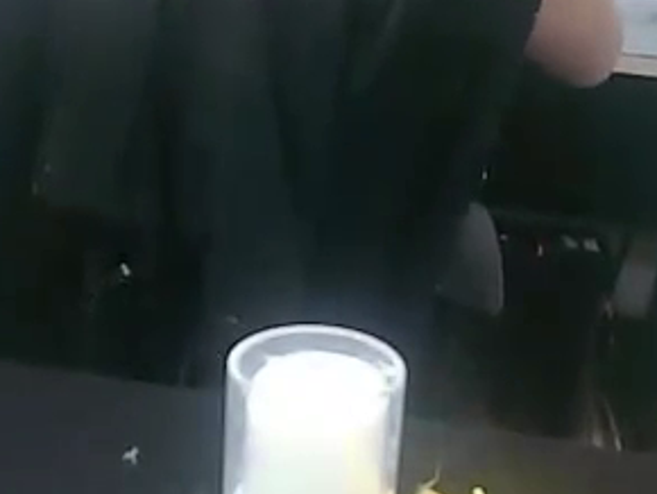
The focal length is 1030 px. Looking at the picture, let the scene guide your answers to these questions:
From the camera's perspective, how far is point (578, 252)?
5.556 feet

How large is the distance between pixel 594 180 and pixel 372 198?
109.2cm

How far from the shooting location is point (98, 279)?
0.67m

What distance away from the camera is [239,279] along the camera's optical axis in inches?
25.63

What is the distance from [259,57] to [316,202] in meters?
0.10

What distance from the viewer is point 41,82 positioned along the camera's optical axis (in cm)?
61.7

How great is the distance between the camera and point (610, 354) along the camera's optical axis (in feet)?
5.92

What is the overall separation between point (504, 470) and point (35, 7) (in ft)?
1.22

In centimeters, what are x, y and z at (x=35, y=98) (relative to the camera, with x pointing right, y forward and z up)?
(-17.4, 62.1, 8.7)

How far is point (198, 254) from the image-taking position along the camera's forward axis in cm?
65.3

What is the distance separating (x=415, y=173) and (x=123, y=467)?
0.32m

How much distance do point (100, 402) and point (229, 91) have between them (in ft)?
0.73

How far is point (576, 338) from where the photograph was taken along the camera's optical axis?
174.6cm

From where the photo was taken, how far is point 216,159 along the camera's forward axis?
61.7 centimetres

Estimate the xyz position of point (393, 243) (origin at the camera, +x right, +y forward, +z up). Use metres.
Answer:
(0.042, 0.678, 0.002)

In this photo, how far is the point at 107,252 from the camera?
2.156 feet

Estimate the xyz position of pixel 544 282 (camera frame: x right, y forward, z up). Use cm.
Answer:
(36.0, 171.9, -5.9)
